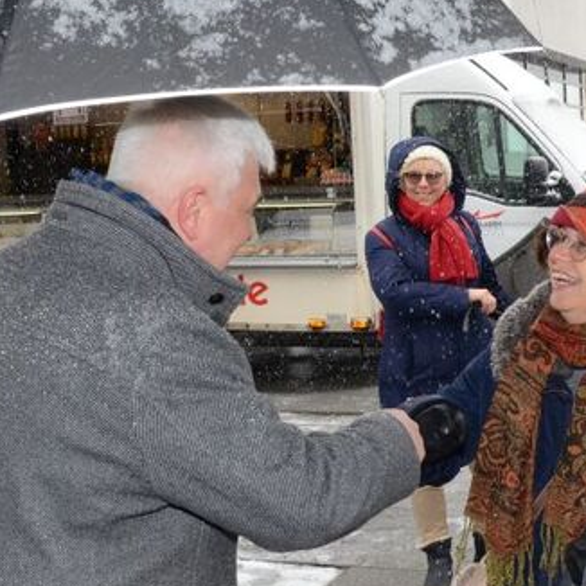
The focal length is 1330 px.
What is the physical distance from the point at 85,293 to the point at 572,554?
3.31 feet

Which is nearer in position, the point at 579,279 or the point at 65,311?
the point at 65,311

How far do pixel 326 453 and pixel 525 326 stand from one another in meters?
0.92

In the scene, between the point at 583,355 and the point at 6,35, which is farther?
the point at 583,355

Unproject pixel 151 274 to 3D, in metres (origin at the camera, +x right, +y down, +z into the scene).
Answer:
(-0.19, -0.03, 1.77)

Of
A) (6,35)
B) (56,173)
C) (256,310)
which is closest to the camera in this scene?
(6,35)

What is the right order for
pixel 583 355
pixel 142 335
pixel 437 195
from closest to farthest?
pixel 142 335 → pixel 583 355 → pixel 437 195

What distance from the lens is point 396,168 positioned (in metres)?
5.25

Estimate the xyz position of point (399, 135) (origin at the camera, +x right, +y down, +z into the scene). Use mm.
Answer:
(854, -1257, 10791)

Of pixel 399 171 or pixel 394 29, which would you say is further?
pixel 399 171

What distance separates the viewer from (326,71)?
2.02m

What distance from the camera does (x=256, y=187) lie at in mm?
1955

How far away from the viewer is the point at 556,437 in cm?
245

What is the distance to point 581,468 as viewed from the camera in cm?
235

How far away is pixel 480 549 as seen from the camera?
3.94 meters

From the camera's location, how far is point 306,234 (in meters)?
10.5

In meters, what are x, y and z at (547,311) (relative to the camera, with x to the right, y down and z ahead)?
(0.48, 0.04, 2.55)

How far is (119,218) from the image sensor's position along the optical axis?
5.85ft

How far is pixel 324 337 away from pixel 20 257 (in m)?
8.84

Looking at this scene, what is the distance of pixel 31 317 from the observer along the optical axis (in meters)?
1.74

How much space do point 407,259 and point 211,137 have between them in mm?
3325

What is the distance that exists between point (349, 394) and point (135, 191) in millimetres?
8623

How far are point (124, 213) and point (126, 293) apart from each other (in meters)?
0.12
